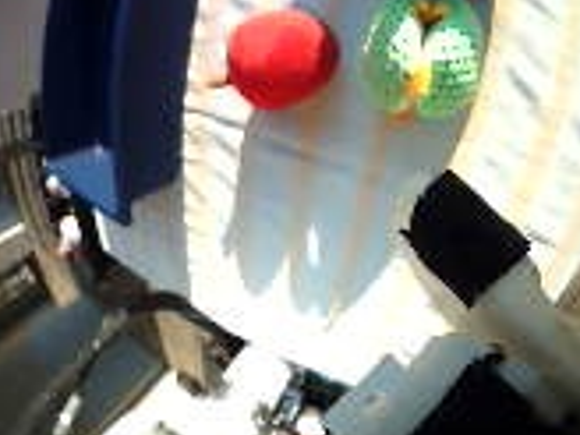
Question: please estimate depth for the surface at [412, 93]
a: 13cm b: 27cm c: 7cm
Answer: a

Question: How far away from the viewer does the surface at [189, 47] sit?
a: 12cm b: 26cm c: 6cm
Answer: b

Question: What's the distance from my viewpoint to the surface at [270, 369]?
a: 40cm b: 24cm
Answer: a

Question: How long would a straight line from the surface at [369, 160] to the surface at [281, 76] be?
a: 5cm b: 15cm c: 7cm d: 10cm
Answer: d

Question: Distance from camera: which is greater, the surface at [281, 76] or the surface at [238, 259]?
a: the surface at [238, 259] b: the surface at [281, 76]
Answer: a

